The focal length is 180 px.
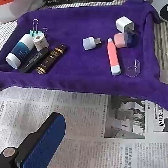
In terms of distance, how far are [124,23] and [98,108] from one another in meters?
0.18

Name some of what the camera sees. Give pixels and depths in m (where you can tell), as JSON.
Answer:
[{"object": "brown-gold tube", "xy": [52, 58], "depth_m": 0.358}, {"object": "blue-and-white bottle", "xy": [19, 47], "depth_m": 0.370}, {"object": "clear cup", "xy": [132, 67]}, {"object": "purple towel", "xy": [79, 69], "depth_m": 0.336}, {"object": "pink pen-like stick", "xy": [114, 59], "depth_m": 0.313}, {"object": "white charger", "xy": [124, 24], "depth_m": 0.342}]

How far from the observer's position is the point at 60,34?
1.346 ft

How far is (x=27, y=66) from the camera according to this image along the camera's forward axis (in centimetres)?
36.1

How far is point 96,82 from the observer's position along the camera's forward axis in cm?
27.4

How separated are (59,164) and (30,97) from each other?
0.14m

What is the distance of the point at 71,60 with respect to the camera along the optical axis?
35.5cm

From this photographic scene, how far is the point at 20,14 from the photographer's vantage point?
502mm

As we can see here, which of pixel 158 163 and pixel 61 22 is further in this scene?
pixel 61 22

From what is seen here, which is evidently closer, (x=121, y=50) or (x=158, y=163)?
(x=158, y=163)

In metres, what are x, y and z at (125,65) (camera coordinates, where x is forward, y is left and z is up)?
(0.314, -0.076, 0.034)

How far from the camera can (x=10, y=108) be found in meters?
0.33

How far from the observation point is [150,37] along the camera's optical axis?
30.0 centimetres

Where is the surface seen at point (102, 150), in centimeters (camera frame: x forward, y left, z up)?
(24.7, -2.2, -9.6)

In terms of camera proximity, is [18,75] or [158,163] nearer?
[158,163]

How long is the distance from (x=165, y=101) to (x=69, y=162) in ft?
0.56

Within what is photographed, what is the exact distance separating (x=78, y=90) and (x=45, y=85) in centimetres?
6.3

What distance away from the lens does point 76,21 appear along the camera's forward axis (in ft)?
1.37
